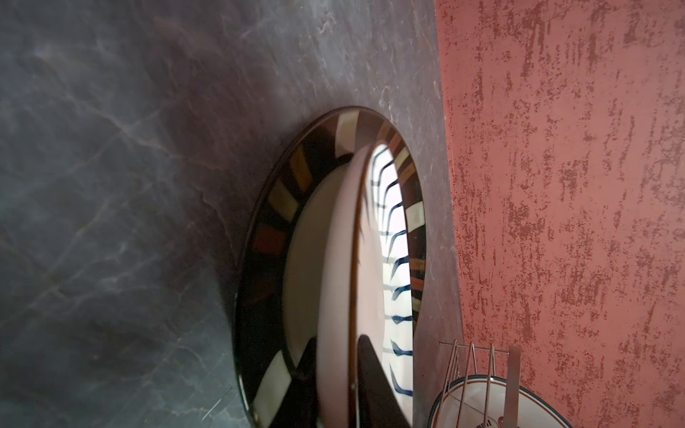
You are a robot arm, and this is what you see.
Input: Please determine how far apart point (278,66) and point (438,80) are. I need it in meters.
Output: 0.324 m
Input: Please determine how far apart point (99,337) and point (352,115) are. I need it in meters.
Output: 0.151 m
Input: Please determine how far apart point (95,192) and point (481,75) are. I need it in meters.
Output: 0.472 m
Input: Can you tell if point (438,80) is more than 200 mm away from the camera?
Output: Yep
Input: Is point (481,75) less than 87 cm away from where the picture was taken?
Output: Yep
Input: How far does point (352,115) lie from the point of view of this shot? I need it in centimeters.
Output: 15.2 cm
